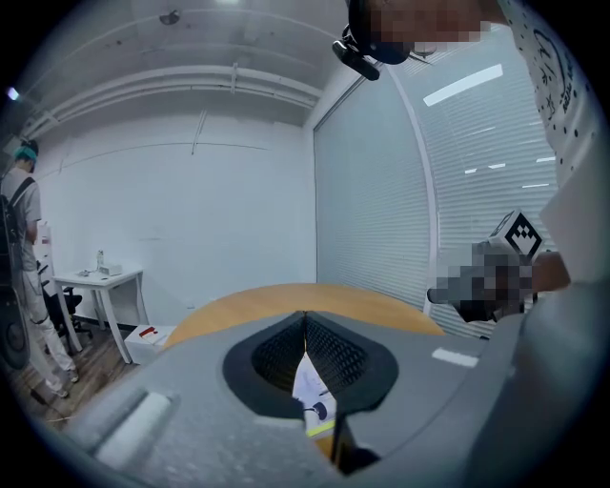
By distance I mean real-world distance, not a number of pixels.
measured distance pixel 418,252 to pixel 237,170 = 183 cm.
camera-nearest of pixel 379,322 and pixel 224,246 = Pixel 379,322.
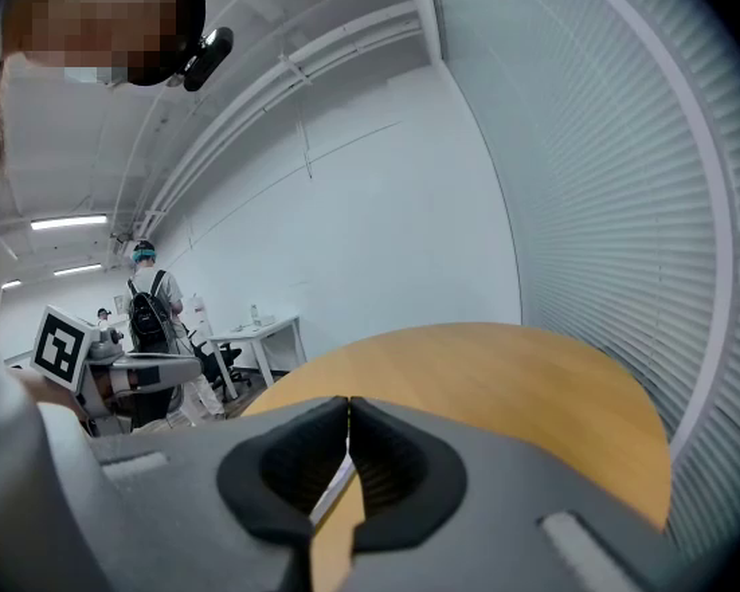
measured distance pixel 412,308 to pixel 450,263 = 46 cm.
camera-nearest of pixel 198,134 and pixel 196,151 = Pixel 196,151.
